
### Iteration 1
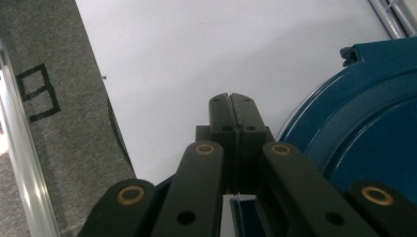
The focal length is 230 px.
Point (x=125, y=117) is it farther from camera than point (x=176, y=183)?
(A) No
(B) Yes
B

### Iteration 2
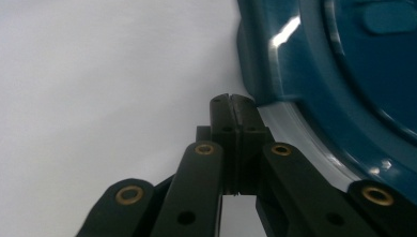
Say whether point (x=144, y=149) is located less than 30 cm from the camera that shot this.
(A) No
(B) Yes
B
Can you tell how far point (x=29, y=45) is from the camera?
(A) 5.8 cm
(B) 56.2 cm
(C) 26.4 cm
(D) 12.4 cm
D
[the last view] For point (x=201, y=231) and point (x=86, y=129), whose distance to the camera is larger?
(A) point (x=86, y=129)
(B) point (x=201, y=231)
A
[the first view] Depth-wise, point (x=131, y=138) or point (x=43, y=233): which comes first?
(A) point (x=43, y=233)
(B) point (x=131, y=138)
B

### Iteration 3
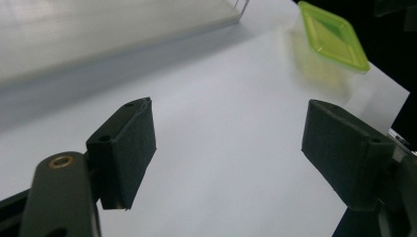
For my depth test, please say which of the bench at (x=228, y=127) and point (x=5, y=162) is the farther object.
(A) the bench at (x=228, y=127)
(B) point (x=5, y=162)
A
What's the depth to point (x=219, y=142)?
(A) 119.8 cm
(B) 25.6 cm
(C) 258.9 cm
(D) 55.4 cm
B
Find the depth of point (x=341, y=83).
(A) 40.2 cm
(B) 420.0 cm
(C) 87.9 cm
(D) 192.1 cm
A
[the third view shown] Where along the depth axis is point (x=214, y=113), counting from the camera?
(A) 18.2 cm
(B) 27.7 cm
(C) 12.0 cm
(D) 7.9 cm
B
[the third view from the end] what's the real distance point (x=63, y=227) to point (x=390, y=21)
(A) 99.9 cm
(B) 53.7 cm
A

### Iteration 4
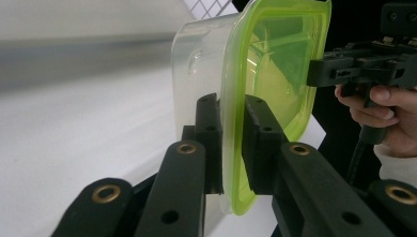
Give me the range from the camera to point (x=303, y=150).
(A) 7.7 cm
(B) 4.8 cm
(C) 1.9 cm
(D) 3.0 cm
A
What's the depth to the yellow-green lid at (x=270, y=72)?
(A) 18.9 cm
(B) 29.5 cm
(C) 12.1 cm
A
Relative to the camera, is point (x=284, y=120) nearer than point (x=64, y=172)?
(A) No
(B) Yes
A
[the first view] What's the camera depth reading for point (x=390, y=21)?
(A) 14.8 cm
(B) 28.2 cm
A
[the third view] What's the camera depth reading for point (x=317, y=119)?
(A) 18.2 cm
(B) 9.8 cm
B
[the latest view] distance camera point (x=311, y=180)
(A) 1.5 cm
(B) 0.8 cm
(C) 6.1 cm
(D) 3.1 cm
C
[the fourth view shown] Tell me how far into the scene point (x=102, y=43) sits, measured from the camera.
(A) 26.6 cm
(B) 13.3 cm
A
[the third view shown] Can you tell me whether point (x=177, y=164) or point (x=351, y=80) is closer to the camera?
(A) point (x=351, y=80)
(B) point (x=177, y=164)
B
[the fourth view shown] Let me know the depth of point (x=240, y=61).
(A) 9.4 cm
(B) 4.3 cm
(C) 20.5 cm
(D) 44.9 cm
A
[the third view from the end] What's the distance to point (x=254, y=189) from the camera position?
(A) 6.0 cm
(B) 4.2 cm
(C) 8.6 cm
C
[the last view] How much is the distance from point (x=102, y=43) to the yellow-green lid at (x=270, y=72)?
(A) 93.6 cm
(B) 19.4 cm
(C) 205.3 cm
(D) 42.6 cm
B
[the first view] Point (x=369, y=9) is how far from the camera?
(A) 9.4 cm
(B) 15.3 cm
B
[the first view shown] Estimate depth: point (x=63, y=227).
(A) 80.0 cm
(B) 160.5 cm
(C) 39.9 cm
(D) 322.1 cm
A
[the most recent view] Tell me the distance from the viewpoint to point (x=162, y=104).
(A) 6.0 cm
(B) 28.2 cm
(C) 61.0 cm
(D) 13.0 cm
B
